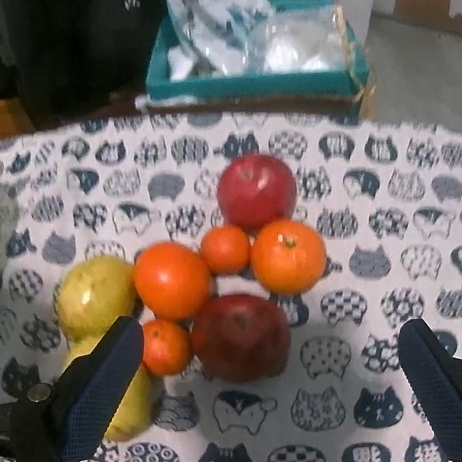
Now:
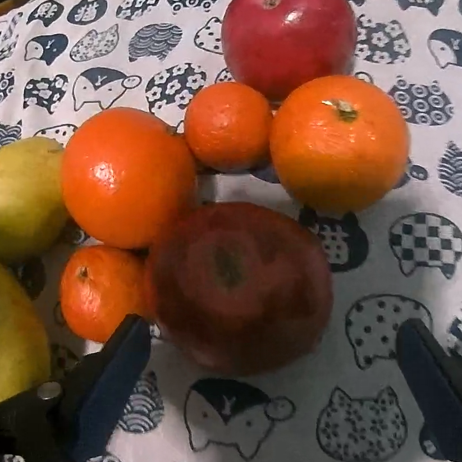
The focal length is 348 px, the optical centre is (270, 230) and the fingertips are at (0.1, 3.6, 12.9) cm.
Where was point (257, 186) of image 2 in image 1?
[245, 282]
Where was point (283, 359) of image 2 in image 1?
[268, 377]
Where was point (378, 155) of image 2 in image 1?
[308, 265]
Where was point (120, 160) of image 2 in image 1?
[176, 273]
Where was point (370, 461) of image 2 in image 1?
[325, 429]
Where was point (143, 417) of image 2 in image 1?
[187, 420]
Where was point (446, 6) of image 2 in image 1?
[356, 151]
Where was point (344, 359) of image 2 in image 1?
[302, 374]
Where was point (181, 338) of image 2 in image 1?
[213, 369]
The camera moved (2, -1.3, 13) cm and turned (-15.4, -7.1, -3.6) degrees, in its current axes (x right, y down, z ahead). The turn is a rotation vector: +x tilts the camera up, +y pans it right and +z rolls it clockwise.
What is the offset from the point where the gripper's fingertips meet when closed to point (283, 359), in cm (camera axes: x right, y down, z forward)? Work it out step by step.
Match in image 1: (268, 377)
Lens distortion: too large to triangulate
Depth by eye: about 11.4 cm
Right of the camera: about 0.4 cm
Down from the camera: about 4.5 cm
From the fingertips = (right, down, depth) - fingertips = (0.4, 4.5, 11.4) - (0.1, 3.6, 12.9) = (0.3, 0.9, -1.5) cm
Between the fingers? yes
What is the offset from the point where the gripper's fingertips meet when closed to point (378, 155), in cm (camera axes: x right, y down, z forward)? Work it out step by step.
Match in image 1: (308, 265)
Lens distortion: too large to triangulate
Depth by eye: about 12.7 cm
Right of the camera: about 4.1 cm
Down from the camera: about -2.9 cm
From the fingertips = (right, down, depth) - fingertips = (4.1, -2.9, 12.7) - (0.1, 3.6, 12.9) = (4.0, -6.5, -0.2) cm
Between the fingers? no
